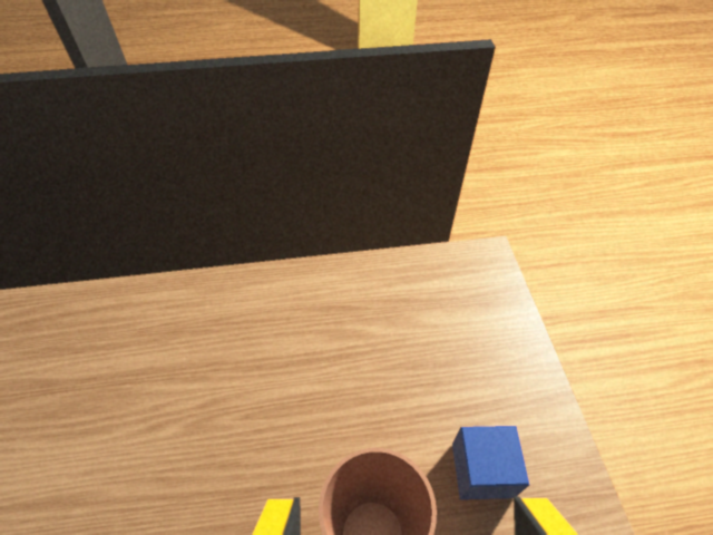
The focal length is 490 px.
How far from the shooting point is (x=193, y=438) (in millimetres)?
478

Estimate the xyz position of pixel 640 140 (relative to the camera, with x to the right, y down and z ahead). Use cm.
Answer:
(111.0, -49.5, 191.0)

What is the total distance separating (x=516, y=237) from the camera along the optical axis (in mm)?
1604

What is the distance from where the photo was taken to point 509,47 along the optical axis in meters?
2.329

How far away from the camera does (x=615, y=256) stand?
61.34 inches

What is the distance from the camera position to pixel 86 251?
0.824m

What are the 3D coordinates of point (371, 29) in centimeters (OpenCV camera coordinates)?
(6.6, -104.6, 214.5)

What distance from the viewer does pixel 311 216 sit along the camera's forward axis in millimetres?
835

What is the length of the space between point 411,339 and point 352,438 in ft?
0.420

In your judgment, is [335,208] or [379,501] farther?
[335,208]

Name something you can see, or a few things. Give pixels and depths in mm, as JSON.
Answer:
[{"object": "block", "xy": [489, 463], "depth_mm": 417}, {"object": "cup", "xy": [377, 496], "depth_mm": 427}]

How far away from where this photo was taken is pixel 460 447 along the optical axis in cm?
43.7

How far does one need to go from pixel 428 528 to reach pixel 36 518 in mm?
352

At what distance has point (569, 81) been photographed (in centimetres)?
215.5

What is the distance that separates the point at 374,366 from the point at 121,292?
314 millimetres

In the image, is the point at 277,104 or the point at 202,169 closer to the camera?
the point at 277,104

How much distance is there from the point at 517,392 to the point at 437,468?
0.118 metres

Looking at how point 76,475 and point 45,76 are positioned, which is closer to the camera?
point 76,475
